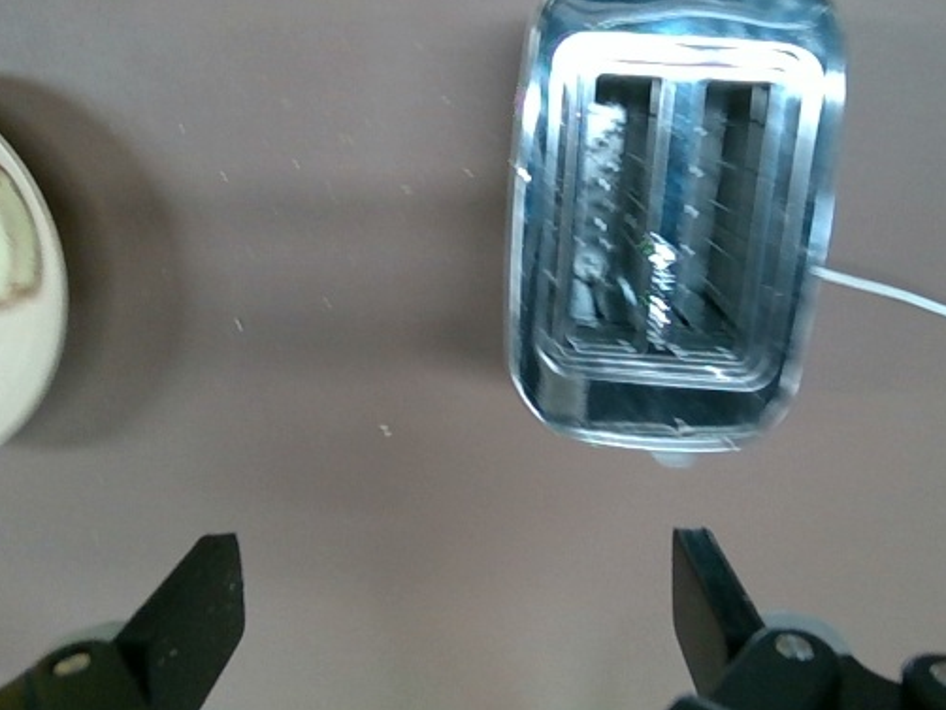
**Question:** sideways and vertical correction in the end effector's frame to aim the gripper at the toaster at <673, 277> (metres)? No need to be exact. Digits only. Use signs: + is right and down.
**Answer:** [0.10, -0.04]

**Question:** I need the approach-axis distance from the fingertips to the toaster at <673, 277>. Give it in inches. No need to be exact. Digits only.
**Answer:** 8

